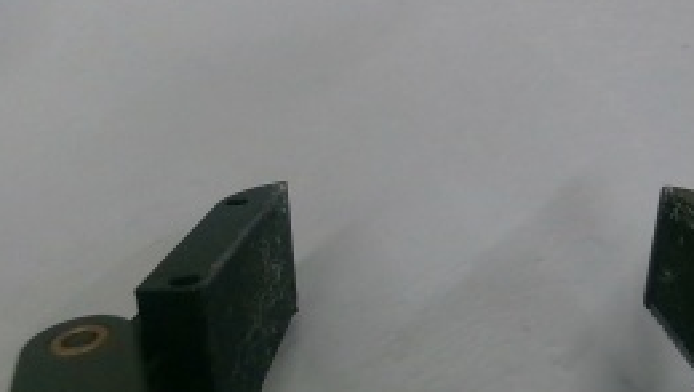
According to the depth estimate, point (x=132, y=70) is 14.0 centimeters from the camera.
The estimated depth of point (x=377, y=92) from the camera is 13.5 centimeters.
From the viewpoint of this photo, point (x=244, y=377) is 7.9 centimeters away.
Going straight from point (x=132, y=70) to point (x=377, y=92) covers 5.5 centimeters.
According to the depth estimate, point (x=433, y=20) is 14.5 centimeters from the camera.
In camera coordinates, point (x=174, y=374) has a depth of 7.2 centimeters.
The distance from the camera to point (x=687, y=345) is 8.1 centimeters.
